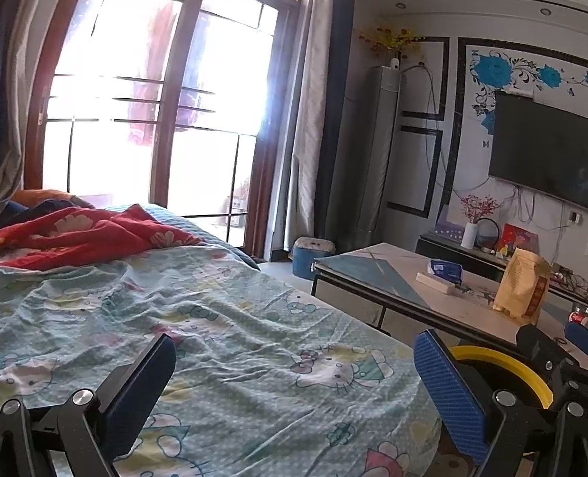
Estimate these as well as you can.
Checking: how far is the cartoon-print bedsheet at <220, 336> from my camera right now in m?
Approx. 0.344 m

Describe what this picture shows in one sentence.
A gripper's open fingers frame a bright room with a bed covered in a patterned sheet, tall windows, a long table with items on it, and a wall-mounted TV.

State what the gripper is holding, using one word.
Nothing

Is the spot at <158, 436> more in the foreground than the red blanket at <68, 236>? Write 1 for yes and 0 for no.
1

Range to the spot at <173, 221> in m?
Approx. 1.183 m

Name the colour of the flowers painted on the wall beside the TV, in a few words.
Turquoise blue

